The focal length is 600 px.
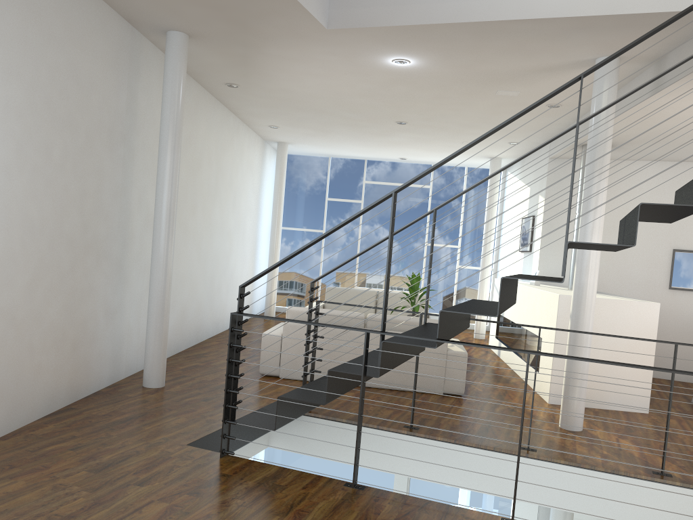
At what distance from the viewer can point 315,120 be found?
650 cm

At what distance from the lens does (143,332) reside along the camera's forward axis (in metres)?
4.58

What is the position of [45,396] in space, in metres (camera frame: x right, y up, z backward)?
(-1.66, -0.66, -3.30)

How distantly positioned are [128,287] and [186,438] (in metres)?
1.51

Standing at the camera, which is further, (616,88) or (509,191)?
(509,191)

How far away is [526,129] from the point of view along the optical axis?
608 centimetres

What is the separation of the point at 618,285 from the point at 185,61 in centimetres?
475

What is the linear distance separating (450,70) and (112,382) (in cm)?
325

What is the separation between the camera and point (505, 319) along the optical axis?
6.58m

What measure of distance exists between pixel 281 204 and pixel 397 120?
8.26ft

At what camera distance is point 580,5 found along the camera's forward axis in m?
3.22

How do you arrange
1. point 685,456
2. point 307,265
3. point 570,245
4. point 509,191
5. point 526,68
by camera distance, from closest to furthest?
1. point 570,245
2. point 685,456
3. point 526,68
4. point 509,191
5. point 307,265

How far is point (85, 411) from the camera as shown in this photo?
3463 mm

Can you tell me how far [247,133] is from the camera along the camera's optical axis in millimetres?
7139

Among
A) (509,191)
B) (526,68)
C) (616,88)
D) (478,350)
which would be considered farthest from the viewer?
(509,191)

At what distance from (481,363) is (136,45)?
427cm

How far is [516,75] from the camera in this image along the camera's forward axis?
171 inches

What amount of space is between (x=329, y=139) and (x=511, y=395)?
412 centimetres

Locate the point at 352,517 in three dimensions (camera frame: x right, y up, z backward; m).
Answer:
(0.03, -0.96, -2.38)

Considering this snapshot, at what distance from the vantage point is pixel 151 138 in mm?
4410

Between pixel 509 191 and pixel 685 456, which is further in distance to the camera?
pixel 509 191

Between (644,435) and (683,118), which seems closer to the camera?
(644,435)

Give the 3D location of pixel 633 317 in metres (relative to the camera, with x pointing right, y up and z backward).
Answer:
(2.17, -0.32, -4.53)
